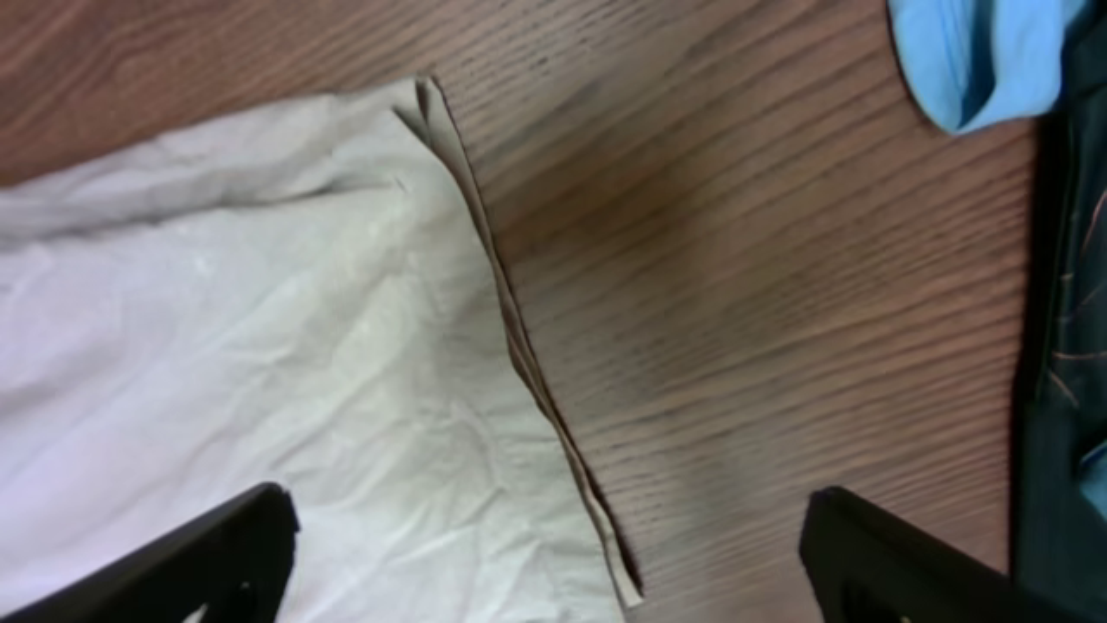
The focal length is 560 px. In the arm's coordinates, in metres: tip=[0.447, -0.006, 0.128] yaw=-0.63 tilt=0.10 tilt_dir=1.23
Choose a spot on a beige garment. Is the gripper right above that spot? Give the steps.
Beige garment: pixel (251, 326)
Where the gripper would land: (559, 286)
Offset right in the picture ≈ -0.129 m
Offset up in the picture ≈ -0.020 m
Picture right, in the arm's axes = (cos(yaw), sin(yaw)) = (cos(-0.63), sin(-0.63)) = (0.808, -0.589)
Picture up, in the arm's axes = (-sin(yaw), cos(yaw)) = (0.589, 0.808)
Move = offset right × picture right + offset up × picture up = -0.129 × (0.808, -0.589) + (-0.020) × (0.589, 0.808) = (-0.116, 0.060) m
Target = tip + move = (0.447, -0.006) + (-0.116, 0.060) = (0.331, 0.054) m
Distance to move = √((-0.116)² + 0.060²) = 0.131 m
Lined up (within 0.02 m)? 0.131 ≥ 0.02, so no
